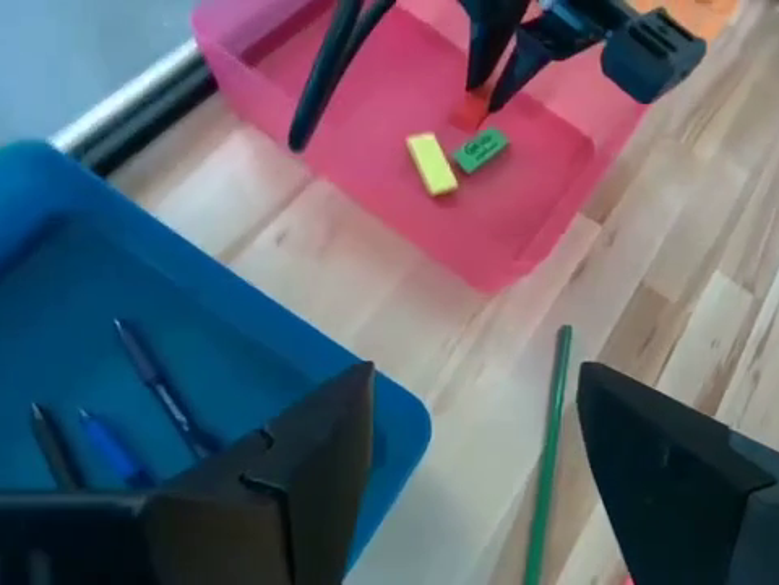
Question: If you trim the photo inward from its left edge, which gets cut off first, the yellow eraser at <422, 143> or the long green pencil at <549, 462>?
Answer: The yellow eraser.

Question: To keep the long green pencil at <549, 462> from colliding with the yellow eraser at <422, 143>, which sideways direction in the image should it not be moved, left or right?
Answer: Left.

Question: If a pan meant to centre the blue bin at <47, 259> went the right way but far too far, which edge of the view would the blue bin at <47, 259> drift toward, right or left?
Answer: Right.

